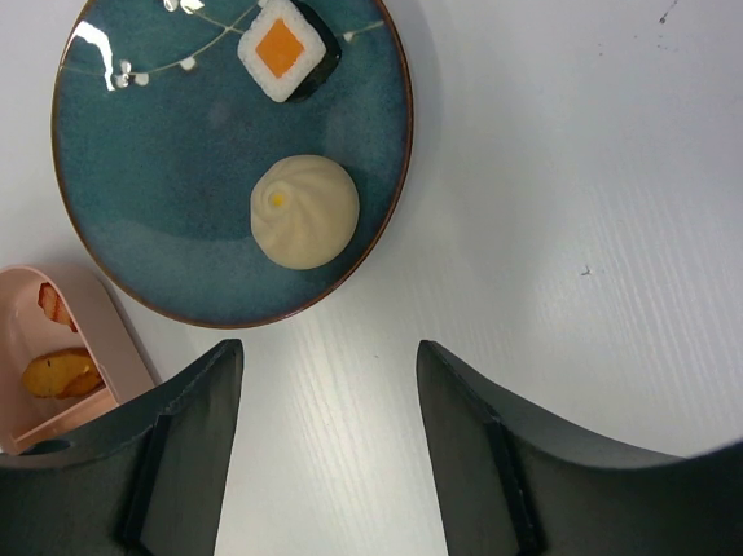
Q1. Which way, and how far, should the hand shift sideways to be centered on the beige bun? In inches, please.
A1. left: 0.5 in

Q2. Which way, and how far, should the hand shift sideways to be centered on the plate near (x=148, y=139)? In inches, please.
A2. left: 4.3 in

Q3. Which way, and how far, should the hand shift sideways to be centered on the orange-topped cube? In inches, please.
A3. left: 0.8 in

Q4. Along the approach direction, how far must the gripper still advance to reach the plate? In inches, please.
A4. 7.2 in

Q5. Going 10 in along the direction the fingers point: short of the orange-topped cube still?
A5. no

Q6. Along the gripper's axis, how far is the beige bun ahead of the jaws? In inches, please.
A6. 4.0 in

